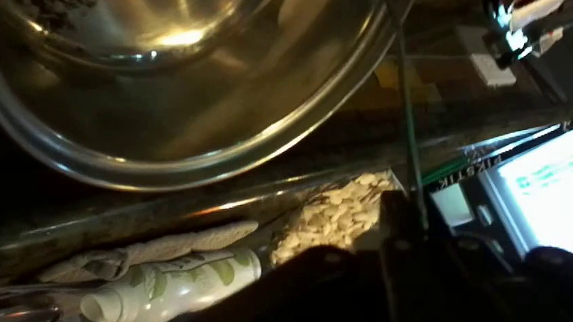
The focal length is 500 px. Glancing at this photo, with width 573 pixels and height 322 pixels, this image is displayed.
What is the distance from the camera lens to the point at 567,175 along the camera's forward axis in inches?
105.28

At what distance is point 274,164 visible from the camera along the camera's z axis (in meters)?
0.439

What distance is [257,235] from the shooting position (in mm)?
520

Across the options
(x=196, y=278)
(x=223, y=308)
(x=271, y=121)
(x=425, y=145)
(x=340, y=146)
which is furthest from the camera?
(x=425, y=145)

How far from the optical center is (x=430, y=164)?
670mm

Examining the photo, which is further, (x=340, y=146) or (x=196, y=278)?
(x=340, y=146)

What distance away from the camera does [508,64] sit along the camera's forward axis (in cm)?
92.0

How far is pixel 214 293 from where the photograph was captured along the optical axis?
451 mm

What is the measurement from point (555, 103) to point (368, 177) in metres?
0.586

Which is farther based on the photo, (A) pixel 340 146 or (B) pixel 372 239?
(B) pixel 372 239

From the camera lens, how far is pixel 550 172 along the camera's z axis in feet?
8.985

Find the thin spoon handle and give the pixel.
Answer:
(408, 114)

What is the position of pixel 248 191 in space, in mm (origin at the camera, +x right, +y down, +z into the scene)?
(-31, 25, 410)

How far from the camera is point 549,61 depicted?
3.239ft

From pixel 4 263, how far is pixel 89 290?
0.078 meters

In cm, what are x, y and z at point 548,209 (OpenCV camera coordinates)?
(149.3, 27.7, 276.1)

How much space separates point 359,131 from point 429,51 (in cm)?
27.5
